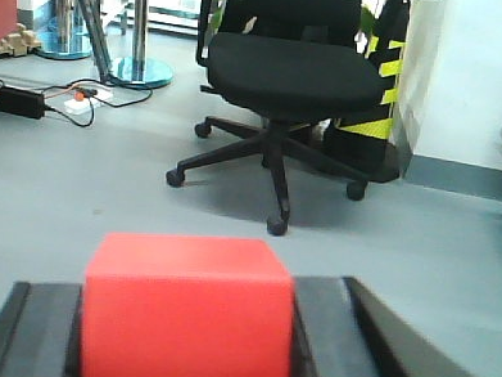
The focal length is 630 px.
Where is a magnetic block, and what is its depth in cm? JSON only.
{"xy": [186, 337], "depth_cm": 9.8}
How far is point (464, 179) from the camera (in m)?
2.181
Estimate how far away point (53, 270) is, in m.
1.597
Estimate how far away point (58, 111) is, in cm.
243.0
